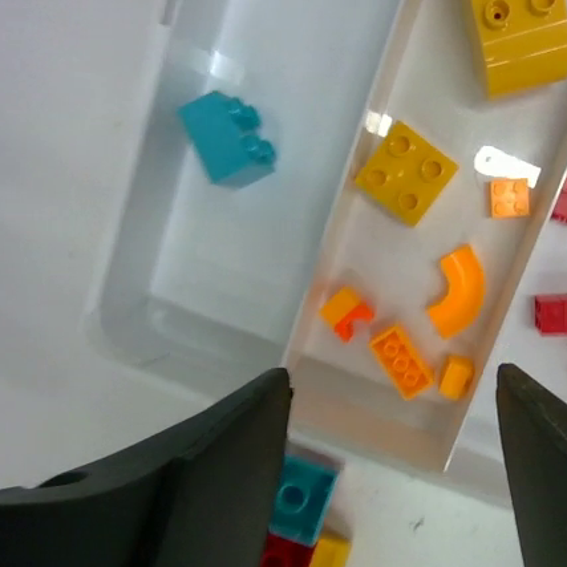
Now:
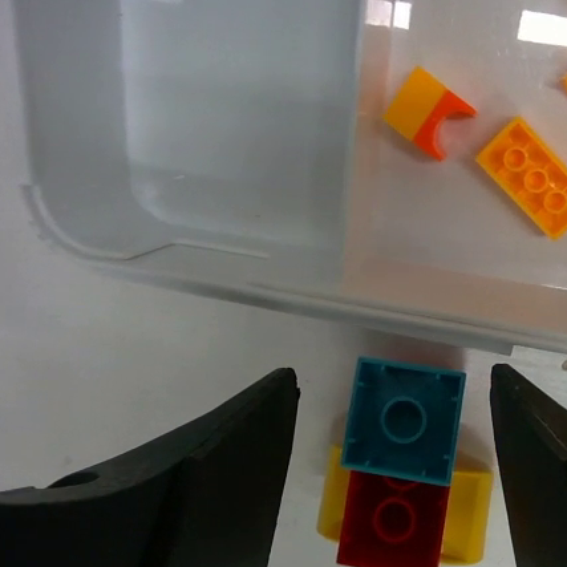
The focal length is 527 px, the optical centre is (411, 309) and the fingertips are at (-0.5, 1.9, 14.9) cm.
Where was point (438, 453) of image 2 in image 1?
[310, 524]
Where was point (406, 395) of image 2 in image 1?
[296, 483]
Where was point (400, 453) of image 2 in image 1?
[285, 520]
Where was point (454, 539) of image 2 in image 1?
out of view
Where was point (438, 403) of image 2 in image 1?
[316, 491]
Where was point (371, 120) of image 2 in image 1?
[313, 309]
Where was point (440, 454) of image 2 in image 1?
[311, 525]
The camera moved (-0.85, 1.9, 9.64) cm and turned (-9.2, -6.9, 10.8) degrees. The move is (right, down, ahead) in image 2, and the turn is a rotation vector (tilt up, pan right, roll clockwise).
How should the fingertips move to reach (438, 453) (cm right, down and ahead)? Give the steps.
Same point in image 1: (310, 524)
Lens distortion: small
Corrected for the turn = (310, 524) rotated by (9.2, 6.9, -10.8) degrees = (409, 437)
Parallax in x = 409 - 438 = -29 px
Pixels from centre = 409 - 411 = -2 px
Depth = (focal length · move right - pixels from centre · move ahead) / parallax = (527 · (-0.85) - (-2) · 9.64) / (-29) = (-447.95 - (-19.28)) / (-29) = -428.67 / (-29) = 14.8 cm
Right of the camera = (x - centre x) · depth / focal length = (438 - 411) · 14.8 / 527 = 0.8 cm
Down from the camera = (y - centre y) · depth / focal length = (453 - 309) · 14.8 / 527 = 4.0 cm
From the fingertips = (right, down, depth) - fingertips = (0.8, 4.0, 14.8) - (-0.5, 1.9, 14.9) = (1.3, 2.1, -0.1) cm
Would closing now pinch that exact spot? maybe
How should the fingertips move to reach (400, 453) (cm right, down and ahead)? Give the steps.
Same point in image 1: (285, 520)
Lens distortion: small, but there's too little parallax to triangulate reliably
Estimated depth ≈ 14.9 cm
Right of the camera = (x - centre x) · depth / focal length = (400 - 411) · 14.9 / 527 = -0.3 cm
Down from the camera = (y - centre y) · depth / focal length = (453 - 309) · 14.9 / 527 = 4.1 cm
From the fingertips = (right, down, depth) - fingertips = (-0.3, 4.1, 14.9) - (-0.5, 1.9, 14.9) = (0.2, 2.2, 0.0) cm
Would closing now pinch that exact spot? maybe
